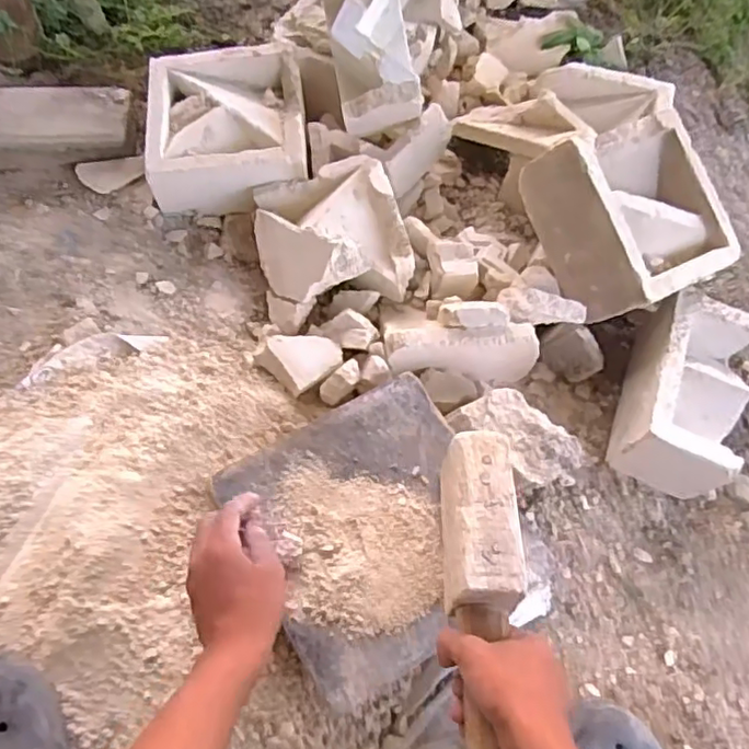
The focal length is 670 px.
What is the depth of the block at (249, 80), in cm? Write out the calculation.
Edge pixels: (225, 48), (225, 215)
True size ≈ 22.3 cm
Size in the image = 215 − 48 = 167 px
Distance from the camera = focal length × true size ÷ size in the image = 670 × 22.3 ÷ 167 = 89.5 cm
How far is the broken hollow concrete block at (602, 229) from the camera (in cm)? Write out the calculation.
Edge pixels: (572, 137), (651, 306)
True size ≈ 22.4 cm
Size in the image = √((651 − 572)² + (306 − 137)²) = 187 px
Distance from the camera = focal length × true size ÷ size in the image = 670 × 22.4 ÷ 187 = 80.3 cm
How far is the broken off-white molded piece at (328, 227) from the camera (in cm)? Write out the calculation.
Edge pixels: (253, 231), (406, 231)
True size ≈ 18.6 cm
Size in the image = 406 − 253 = 153 px
Distance from the camera = focal length × true size ÷ size in the image = 670 × 18.6 ÷ 153 = 81.5 cm
